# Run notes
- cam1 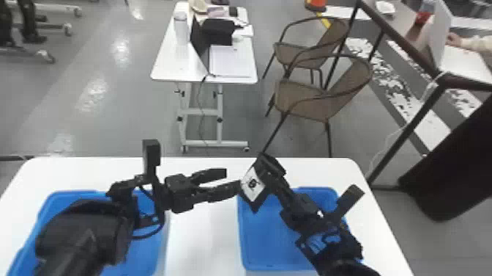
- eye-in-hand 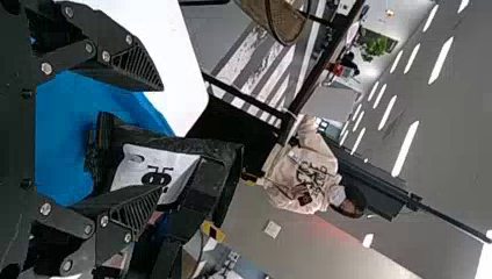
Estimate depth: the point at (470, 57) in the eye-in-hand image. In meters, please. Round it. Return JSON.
{"result_m": 4.2}

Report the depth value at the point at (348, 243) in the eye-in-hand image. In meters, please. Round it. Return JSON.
{"result_m": 2.4}

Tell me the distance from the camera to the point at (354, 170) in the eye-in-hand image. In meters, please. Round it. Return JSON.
{"result_m": 1.9}

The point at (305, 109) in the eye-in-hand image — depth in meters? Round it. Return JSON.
{"result_m": 1.4}

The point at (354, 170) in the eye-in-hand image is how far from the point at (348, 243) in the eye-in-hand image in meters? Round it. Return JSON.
{"result_m": 0.9}

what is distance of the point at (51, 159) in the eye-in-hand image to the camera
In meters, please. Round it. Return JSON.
{"result_m": 0.4}

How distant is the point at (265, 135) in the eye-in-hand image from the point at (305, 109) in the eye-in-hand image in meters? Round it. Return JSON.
{"result_m": 0.6}

